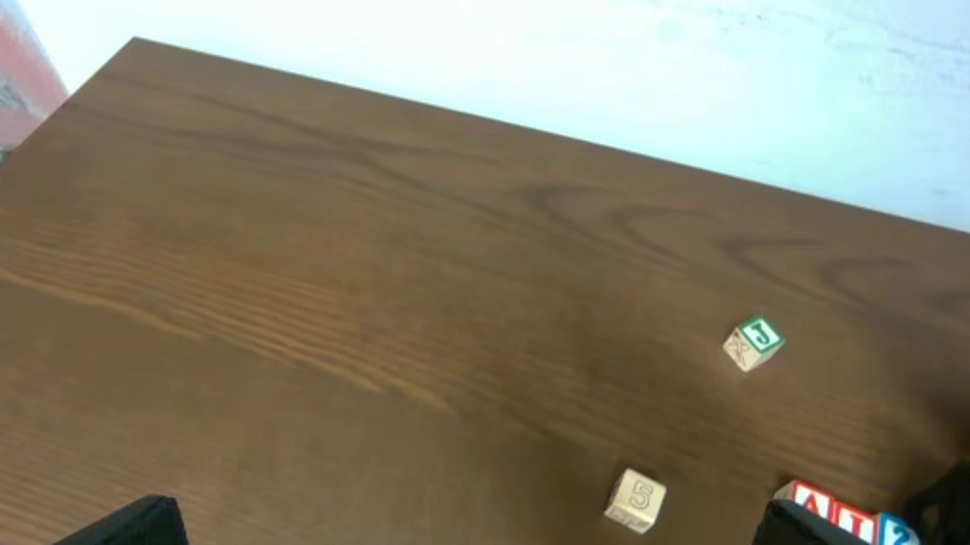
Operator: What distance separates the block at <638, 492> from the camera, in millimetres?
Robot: Approx. 428 millimetres
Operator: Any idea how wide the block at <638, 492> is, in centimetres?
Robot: Approx. 3.3 centimetres
